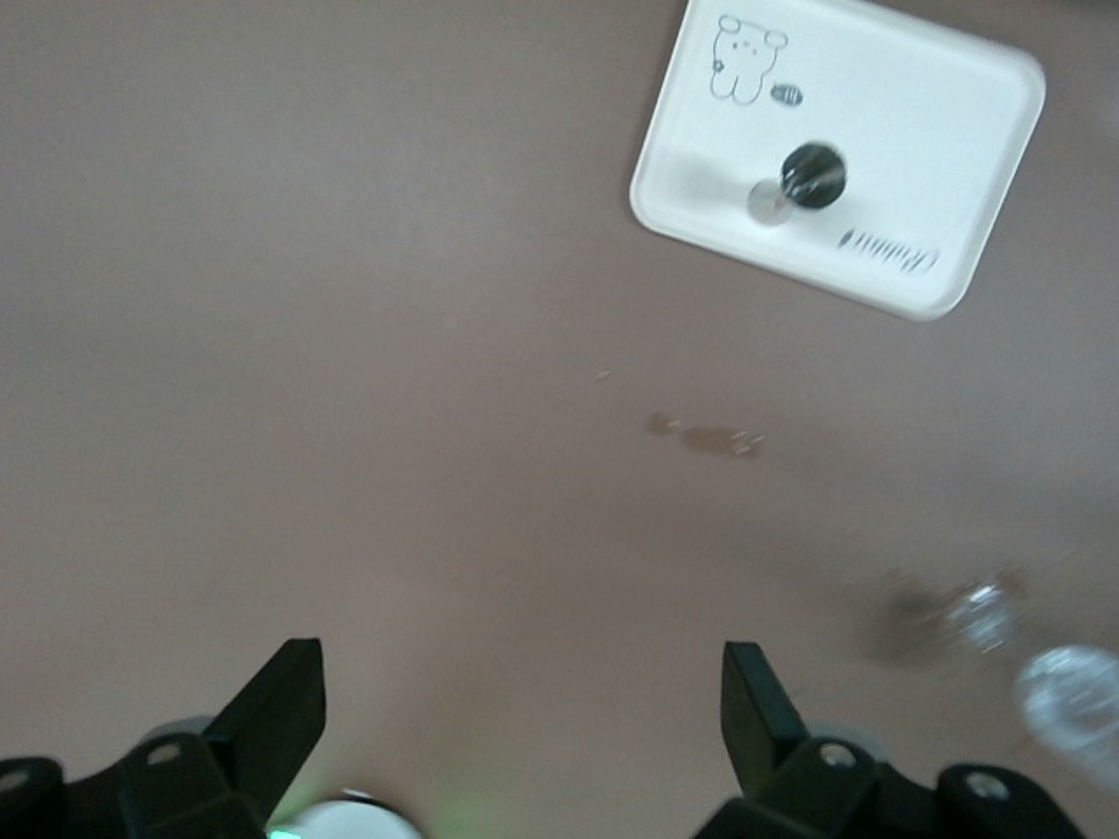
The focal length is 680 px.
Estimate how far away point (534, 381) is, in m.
0.625
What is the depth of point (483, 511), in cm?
65.0
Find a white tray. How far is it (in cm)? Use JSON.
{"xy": [927, 105], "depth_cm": 57.0}
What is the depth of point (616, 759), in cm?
69.7
